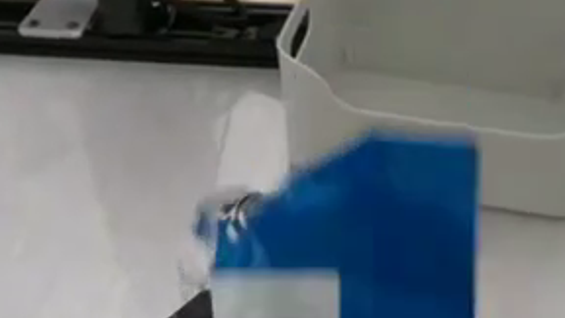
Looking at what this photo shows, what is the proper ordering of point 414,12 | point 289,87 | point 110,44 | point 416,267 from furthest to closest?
point 110,44 → point 414,12 → point 289,87 → point 416,267

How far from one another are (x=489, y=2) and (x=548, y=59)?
5.5 centimetres

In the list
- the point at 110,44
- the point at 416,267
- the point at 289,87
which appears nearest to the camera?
the point at 416,267

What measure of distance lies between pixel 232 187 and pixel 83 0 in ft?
0.802

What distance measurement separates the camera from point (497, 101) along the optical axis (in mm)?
448

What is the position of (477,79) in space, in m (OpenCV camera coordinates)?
(0.133, -0.054, 0.450)

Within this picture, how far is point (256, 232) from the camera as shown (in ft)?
0.258

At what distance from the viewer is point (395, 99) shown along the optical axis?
44.5 centimetres

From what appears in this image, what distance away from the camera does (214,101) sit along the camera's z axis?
45.4 centimetres

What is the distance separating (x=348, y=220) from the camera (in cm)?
7.7

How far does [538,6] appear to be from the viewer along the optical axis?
0.422 m

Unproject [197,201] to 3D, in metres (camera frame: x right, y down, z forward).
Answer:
(-0.051, 0.025, 0.372)

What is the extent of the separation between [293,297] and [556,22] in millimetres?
398

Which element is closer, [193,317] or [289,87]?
[193,317]

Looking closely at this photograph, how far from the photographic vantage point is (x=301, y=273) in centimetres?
7.7

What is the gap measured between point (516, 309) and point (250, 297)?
271 millimetres

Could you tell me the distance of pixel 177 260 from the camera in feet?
1.097

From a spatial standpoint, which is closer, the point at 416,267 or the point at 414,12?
the point at 416,267

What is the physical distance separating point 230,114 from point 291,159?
0.075 m

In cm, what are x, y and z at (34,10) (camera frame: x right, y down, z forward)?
(-20.1, -11.9, 51.5)

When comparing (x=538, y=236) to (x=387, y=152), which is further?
(x=538, y=236)

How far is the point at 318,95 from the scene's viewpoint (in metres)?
0.338

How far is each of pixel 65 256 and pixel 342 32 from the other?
237mm
